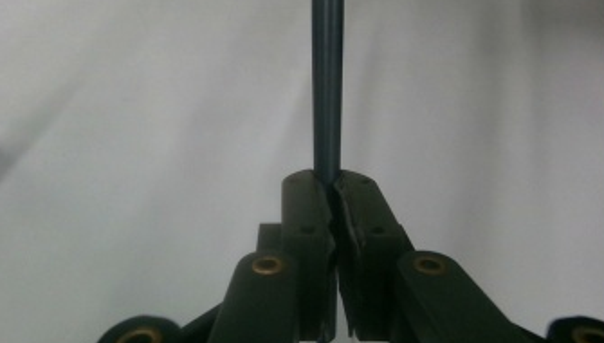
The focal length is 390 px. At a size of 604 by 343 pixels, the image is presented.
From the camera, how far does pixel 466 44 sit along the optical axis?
0.871ft

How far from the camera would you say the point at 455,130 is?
226mm

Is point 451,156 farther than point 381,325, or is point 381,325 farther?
point 451,156

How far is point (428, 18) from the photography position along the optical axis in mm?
274

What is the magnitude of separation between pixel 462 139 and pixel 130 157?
0.178 m

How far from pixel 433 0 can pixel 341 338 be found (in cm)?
24.1

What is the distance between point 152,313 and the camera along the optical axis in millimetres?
158

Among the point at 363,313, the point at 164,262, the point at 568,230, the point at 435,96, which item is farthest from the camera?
the point at 435,96

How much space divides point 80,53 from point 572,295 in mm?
285

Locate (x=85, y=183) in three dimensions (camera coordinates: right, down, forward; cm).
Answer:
(-10.2, 0.6, 18.0)

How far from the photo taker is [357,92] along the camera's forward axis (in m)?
0.232

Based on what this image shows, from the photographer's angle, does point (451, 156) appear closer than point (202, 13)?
Yes

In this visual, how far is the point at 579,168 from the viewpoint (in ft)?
0.731

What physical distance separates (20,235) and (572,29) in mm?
363

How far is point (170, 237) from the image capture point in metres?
0.173

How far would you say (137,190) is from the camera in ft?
0.597

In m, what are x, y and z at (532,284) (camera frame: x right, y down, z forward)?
(0.107, 0.052, 0.183)

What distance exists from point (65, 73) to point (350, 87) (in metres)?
0.161

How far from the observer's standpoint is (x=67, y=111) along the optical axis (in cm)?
20.0

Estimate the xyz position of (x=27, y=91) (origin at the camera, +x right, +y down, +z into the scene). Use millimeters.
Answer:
(-146, -43, 203)

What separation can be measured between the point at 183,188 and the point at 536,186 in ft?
0.606

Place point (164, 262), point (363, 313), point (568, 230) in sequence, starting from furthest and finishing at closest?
1. point (568, 230)
2. point (164, 262)
3. point (363, 313)

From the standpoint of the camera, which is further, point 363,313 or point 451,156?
point 451,156
